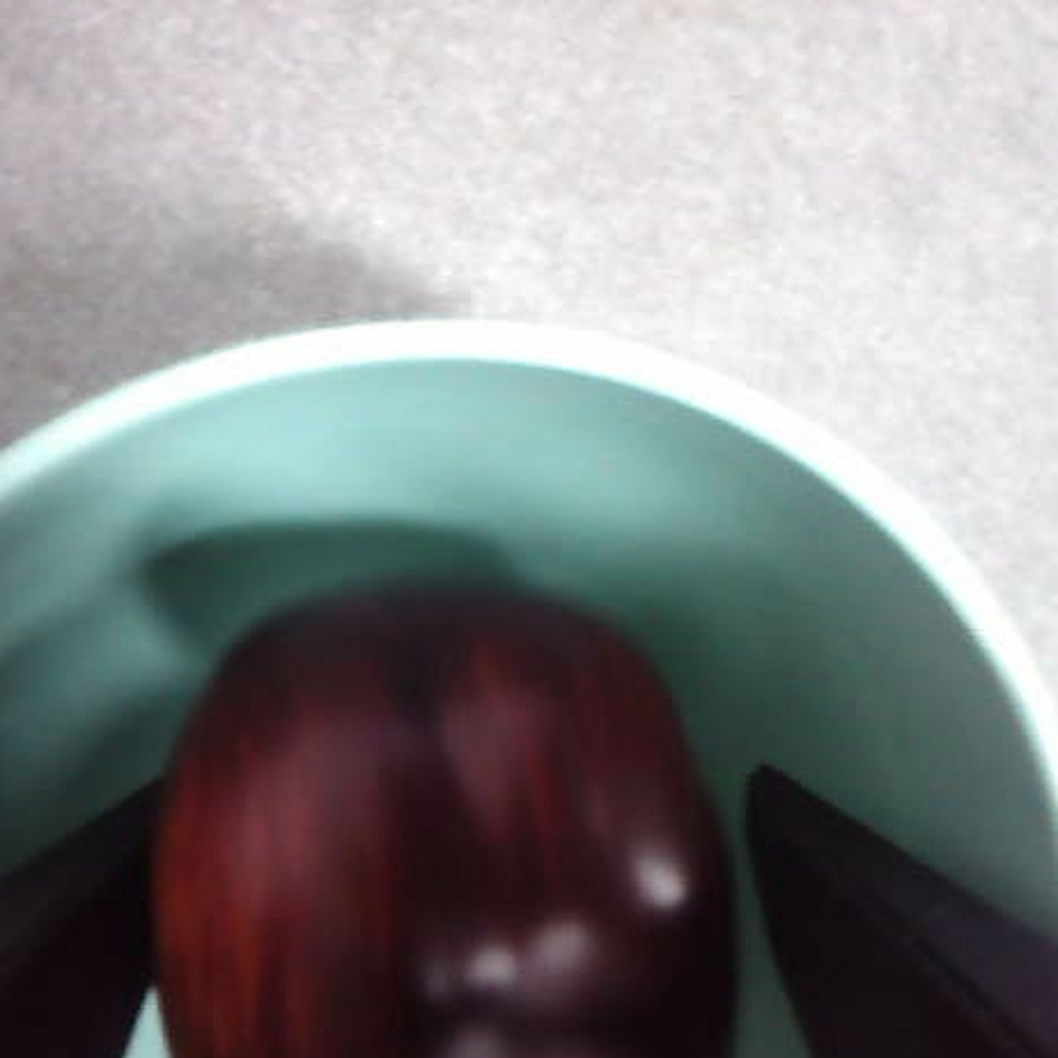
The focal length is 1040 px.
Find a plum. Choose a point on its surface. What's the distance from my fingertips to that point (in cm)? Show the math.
Where the fingertips would meet: at (477, 802), depth ≈ 12.3 cm
Plum: at (441, 859), depth ≈ 8.3 cm
Ahead = object depth − fingertip depth = 8.3 − 12.3 = -4.0 cm
Right of the fingertips ≈ -0.3 cm
Down from the fingertips ≈ -0.5 cm
Total distance = √(ahead² + right² + down²) = √((-4.0)² + (-0.3)² + (-0.5)²) = 4.0 cm
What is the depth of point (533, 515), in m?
0.134
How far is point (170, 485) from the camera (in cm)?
10.7
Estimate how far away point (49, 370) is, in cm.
14.0
